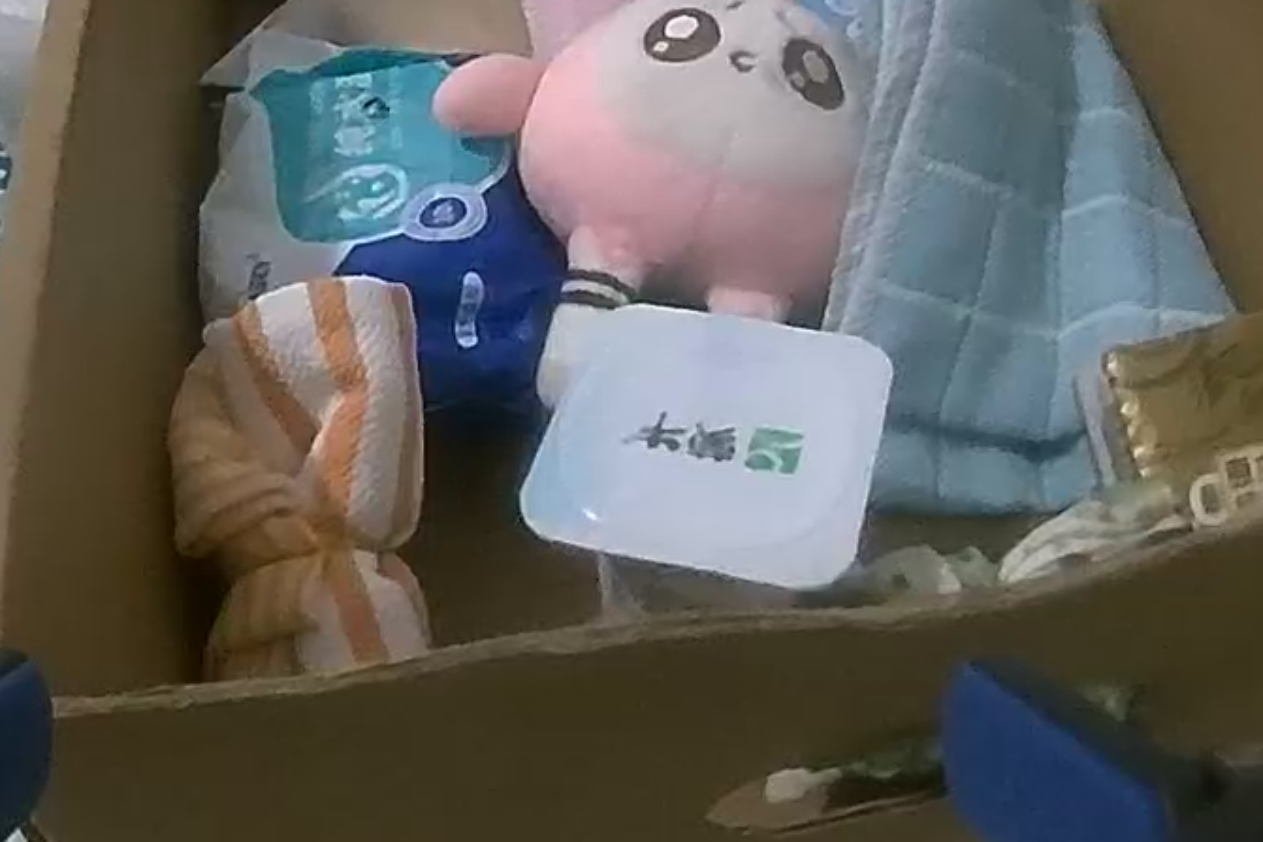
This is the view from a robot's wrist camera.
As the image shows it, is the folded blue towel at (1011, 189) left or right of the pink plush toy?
right

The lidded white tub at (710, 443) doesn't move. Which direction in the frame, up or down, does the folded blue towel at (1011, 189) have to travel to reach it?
down

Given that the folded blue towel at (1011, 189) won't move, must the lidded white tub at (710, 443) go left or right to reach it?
right

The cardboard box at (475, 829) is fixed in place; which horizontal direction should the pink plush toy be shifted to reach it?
left

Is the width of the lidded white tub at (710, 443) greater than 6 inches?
no

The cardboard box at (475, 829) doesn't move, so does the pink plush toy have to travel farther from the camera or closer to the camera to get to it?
closer

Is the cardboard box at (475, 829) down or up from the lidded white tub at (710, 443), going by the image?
down

